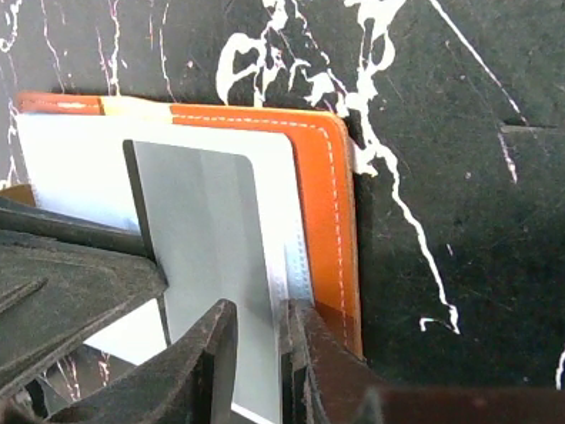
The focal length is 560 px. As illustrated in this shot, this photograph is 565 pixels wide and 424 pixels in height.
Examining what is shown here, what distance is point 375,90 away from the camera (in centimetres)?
12.1

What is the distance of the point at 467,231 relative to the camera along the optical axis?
0.115 m

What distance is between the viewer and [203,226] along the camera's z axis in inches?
6.31

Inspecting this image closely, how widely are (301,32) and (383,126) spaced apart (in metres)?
0.029

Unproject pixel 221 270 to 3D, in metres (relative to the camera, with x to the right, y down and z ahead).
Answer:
(-0.017, 0.017, 0.162)

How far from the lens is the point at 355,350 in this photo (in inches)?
5.68

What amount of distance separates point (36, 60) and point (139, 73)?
68 millimetres

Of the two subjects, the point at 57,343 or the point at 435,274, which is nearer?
the point at 435,274

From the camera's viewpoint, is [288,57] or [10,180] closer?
[288,57]

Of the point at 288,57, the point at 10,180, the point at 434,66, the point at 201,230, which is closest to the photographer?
the point at 434,66

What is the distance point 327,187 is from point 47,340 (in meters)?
0.102

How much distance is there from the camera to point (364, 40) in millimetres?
119

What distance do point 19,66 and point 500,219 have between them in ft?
0.663

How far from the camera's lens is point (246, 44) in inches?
5.61

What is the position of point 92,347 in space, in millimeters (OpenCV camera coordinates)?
(-93, 67, 272)

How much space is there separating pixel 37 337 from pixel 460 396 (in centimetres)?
16.2

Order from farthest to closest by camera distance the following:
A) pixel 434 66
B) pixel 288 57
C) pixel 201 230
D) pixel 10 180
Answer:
pixel 10 180 > pixel 201 230 > pixel 288 57 > pixel 434 66

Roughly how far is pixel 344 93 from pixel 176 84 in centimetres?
6.1

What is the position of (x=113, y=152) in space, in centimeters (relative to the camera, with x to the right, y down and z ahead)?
(-5.3, -1.9, 17.7)

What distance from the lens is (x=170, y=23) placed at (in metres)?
0.160

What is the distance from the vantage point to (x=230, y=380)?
0.482 feet

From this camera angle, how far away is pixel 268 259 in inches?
5.80

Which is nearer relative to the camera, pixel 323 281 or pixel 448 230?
pixel 448 230
